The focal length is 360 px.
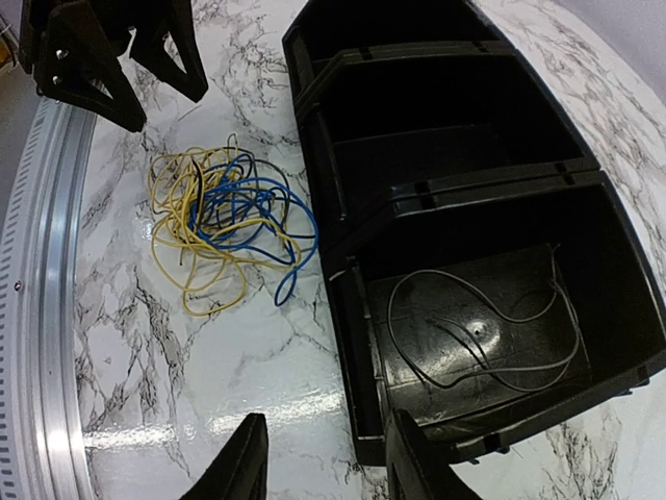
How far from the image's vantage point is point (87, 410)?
207 millimetres

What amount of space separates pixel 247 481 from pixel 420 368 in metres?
0.16

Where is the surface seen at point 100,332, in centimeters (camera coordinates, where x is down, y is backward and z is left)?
(6.5, -23.3, 17.1)

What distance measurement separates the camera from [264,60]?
1.148ft

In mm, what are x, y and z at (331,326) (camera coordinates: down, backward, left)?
(50, -225, -4)

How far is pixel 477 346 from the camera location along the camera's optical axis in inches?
8.16

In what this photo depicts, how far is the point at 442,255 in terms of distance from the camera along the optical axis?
0.705 feet

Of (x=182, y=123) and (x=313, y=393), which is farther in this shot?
(x=182, y=123)

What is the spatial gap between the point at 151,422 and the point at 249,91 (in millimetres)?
303

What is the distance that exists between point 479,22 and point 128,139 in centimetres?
34.9

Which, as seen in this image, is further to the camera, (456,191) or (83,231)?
(83,231)

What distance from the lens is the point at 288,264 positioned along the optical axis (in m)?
0.25

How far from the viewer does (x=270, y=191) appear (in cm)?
26.9

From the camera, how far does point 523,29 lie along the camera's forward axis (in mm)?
363

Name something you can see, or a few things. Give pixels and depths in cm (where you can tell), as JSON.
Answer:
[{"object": "thin grey wire", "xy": [476, 335]}, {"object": "silver table rail", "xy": [42, 313], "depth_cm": 24.5}]

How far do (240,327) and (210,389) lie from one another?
4.6 cm

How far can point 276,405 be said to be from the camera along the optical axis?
0.674 ft

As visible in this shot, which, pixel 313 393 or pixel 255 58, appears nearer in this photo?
pixel 313 393
